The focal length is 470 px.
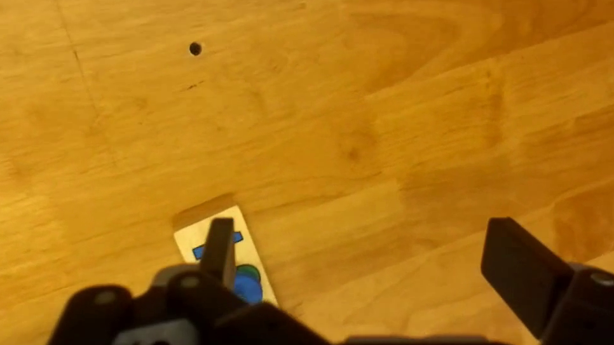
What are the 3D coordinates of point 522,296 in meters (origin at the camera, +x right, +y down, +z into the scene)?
(0.064, 0.037, 0.141)

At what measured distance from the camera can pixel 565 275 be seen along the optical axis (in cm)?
12.9

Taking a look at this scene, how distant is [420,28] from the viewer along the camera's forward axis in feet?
1.27

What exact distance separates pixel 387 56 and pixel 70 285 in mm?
302

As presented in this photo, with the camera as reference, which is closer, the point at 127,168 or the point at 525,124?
the point at 127,168

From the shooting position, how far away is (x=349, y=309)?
16.19 inches

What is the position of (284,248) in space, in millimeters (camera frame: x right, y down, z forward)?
(-19, 63, 382)

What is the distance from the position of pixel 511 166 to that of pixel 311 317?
0.748 feet

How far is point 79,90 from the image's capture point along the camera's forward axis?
1.031 feet

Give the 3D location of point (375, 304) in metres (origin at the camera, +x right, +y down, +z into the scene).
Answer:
(0.061, 0.118, 0.418)

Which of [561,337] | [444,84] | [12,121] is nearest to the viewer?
[561,337]

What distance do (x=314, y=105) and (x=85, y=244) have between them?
0.663 feet

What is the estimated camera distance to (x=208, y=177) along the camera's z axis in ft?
1.16

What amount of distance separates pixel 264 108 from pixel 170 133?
0.07m

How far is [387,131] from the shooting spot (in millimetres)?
393

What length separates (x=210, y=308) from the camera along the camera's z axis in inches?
4.00

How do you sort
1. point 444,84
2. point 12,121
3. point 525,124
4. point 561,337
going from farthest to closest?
point 525,124 > point 444,84 > point 12,121 > point 561,337

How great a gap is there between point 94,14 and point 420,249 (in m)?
0.32

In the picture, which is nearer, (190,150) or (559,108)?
(190,150)

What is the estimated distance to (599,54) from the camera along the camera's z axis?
1.466 feet

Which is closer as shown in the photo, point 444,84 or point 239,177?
point 239,177

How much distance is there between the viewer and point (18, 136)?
0.31 m

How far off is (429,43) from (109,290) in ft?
1.14
